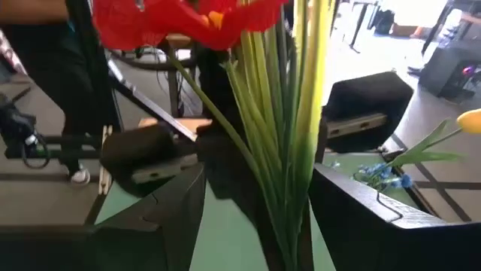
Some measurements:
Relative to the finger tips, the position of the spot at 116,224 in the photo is lower.
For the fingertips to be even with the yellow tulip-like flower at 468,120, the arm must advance 24.2 cm.
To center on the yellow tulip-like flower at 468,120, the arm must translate right.
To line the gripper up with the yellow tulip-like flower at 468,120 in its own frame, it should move 32.5 cm to the right and 5.1 cm down.
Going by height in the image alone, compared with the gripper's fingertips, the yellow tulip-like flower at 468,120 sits higher.
